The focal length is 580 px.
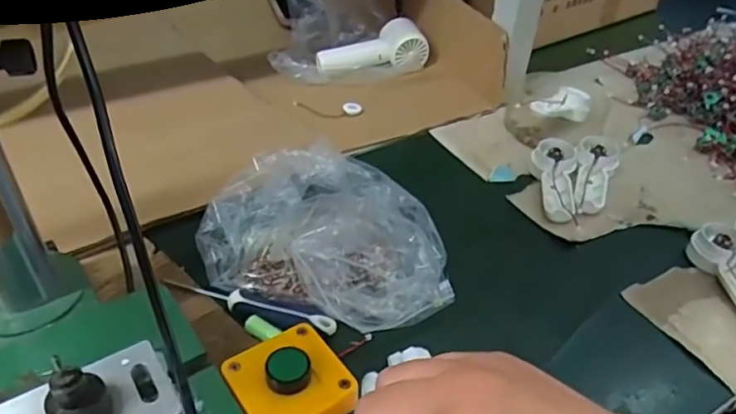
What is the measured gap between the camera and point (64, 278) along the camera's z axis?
42.5 centimetres

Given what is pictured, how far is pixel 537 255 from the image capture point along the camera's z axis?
54.6 cm

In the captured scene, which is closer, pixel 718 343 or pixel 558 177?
pixel 718 343

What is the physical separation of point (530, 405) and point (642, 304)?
340 millimetres

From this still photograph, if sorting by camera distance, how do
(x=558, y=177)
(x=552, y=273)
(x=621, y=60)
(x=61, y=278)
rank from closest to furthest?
1. (x=61, y=278)
2. (x=552, y=273)
3. (x=558, y=177)
4. (x=621, y=60)

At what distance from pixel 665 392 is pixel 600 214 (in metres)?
0.19

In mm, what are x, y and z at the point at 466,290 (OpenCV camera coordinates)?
(87, 74, 514)

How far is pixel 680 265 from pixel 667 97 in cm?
30.6

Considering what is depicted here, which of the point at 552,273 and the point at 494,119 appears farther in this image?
the point at 494,119

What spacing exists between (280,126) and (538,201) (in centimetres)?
30.2

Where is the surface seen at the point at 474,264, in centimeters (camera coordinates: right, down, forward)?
(9.7, 5.2, 53.5)

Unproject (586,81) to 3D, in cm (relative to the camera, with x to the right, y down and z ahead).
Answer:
(29.5, -16.9, 78.6)

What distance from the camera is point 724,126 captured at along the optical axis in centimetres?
70.4

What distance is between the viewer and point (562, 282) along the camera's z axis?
52.4cm

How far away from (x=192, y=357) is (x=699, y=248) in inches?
17.84

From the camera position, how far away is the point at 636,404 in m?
0.43

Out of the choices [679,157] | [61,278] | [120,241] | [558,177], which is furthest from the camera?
[679,157]

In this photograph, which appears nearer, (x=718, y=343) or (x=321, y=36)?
(x=718, y=343)

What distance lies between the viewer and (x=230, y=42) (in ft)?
2.93

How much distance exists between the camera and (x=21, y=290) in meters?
0.40

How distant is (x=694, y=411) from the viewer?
1.422 feet

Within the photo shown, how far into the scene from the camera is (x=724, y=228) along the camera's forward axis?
0.55 m

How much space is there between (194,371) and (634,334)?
0.35 meters
